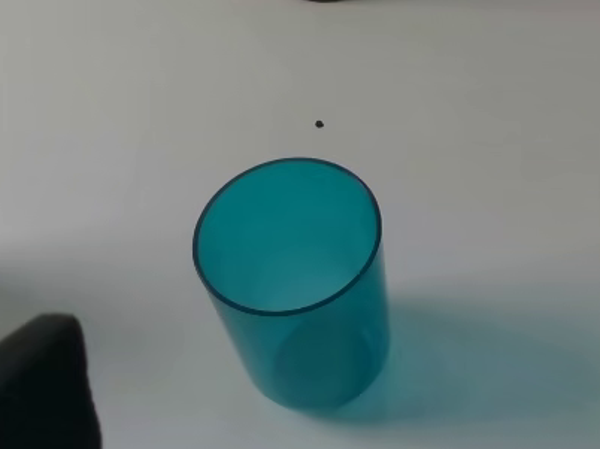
Prompt: In this wrist-cam shot, is the teal cup at <296, 284> on the left or the right side of the fingers?
Response: left

Prompt: Would moving the gripper 20 in in its pointing direction leave it still before the teal cup at <296, 284>? Write 1 for yes and 0 for no.
Response: 0

